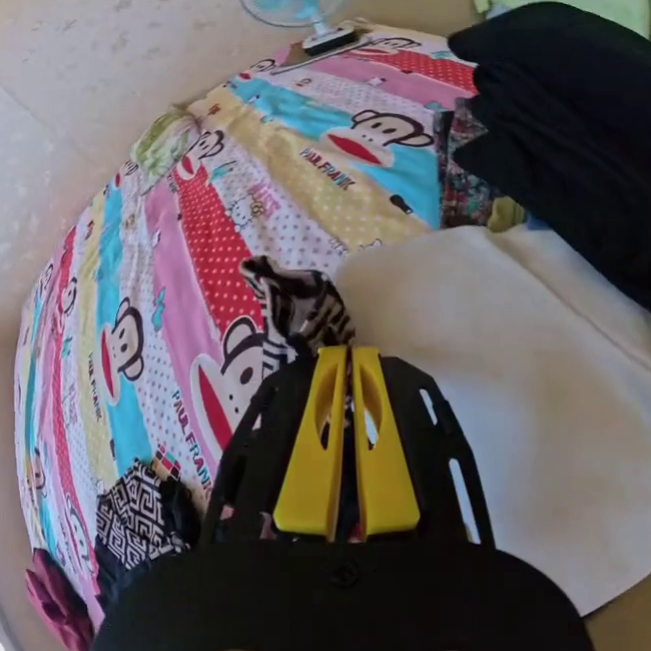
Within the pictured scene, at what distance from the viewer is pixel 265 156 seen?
0.523 meters

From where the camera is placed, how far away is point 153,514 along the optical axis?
0.326 m

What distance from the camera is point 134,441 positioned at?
0.405 m

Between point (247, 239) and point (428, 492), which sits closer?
point (428, 492)

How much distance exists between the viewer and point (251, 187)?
19.27 inches

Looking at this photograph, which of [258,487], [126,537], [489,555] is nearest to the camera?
[489,555]

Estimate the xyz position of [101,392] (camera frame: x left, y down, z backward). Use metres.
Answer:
(0.483, 0.128, -0.480)

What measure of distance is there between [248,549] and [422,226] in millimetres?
368

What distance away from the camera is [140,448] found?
395mm

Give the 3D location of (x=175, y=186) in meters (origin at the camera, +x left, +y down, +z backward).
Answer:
(0.405, -0.380, -0.656)

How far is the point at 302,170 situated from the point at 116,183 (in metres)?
0.993

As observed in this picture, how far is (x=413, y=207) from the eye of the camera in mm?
353

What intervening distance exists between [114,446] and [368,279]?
0.552 metres

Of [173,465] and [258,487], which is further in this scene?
[173,465]

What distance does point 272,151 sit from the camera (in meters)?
0.521

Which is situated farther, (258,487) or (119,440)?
(119,440)

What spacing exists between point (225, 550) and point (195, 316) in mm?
436

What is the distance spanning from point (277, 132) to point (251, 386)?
0.552 meters

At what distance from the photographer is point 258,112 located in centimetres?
64.2

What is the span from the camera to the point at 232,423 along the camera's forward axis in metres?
0.341

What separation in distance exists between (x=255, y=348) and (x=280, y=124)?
538mm

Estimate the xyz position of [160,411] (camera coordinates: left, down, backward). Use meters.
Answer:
(0.275, 0.134, -0.405)

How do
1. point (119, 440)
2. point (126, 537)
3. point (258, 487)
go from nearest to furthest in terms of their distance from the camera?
point (258, 487) < point (126, 537) < point (119, 440)
